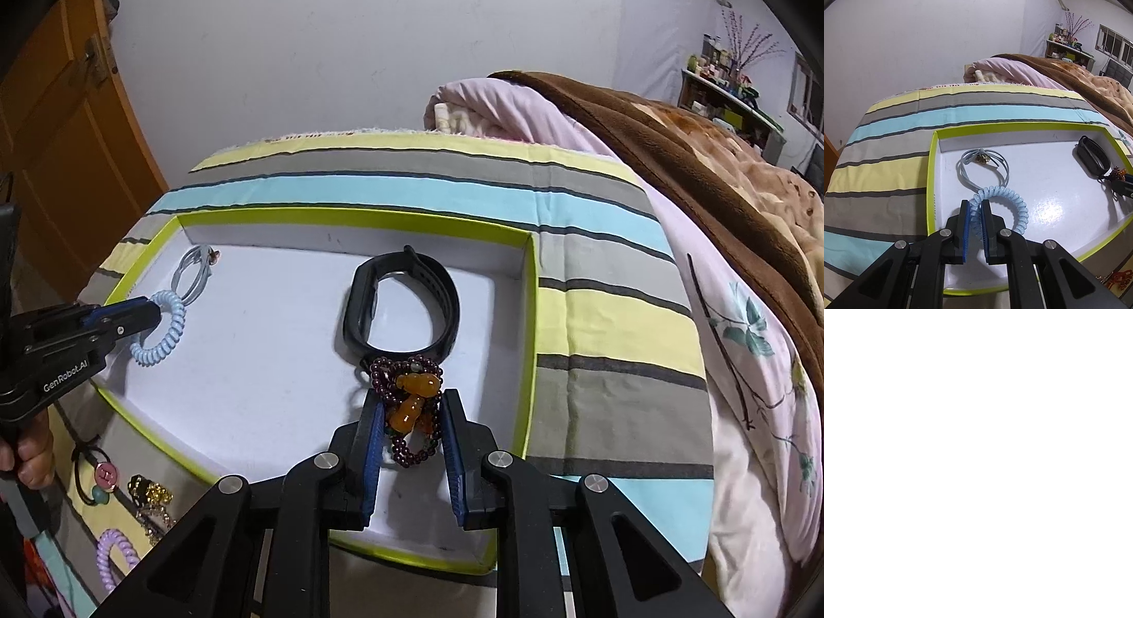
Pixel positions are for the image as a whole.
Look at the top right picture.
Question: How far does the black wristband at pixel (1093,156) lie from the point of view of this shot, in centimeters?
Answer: Roughly 15.4 centimeters

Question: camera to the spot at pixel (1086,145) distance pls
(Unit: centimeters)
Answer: Roughly 18.3 centimeters

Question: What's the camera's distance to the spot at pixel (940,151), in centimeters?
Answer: Roughly 17.1 centimeters

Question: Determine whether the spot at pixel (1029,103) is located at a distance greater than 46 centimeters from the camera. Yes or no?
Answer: No

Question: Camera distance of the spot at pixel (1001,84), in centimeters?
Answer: Roughly 32.0 centimeters

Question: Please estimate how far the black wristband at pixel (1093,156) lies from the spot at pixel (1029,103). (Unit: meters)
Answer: Roughly 0.162 meters

